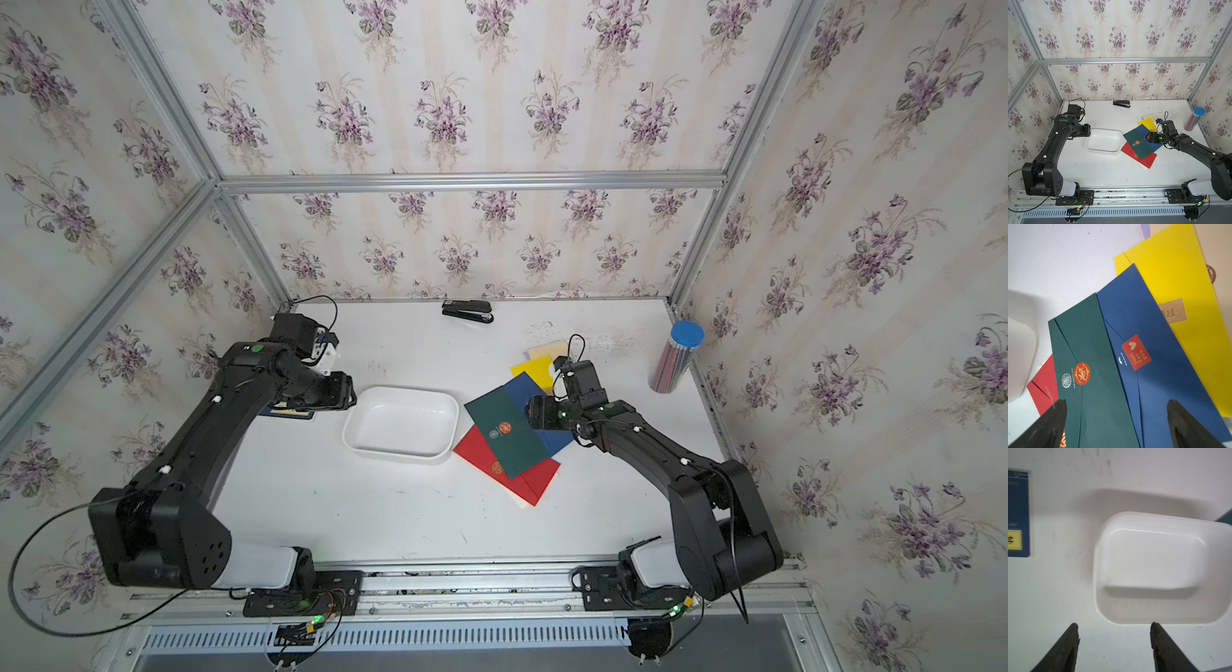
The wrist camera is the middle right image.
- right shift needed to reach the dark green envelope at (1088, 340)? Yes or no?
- No
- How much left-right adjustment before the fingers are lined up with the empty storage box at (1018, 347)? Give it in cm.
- Left: 16.7 cm
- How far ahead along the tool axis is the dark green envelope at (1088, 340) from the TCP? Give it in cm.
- 11.1 cm
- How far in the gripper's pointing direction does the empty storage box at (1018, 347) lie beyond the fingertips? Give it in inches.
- 4.8 in
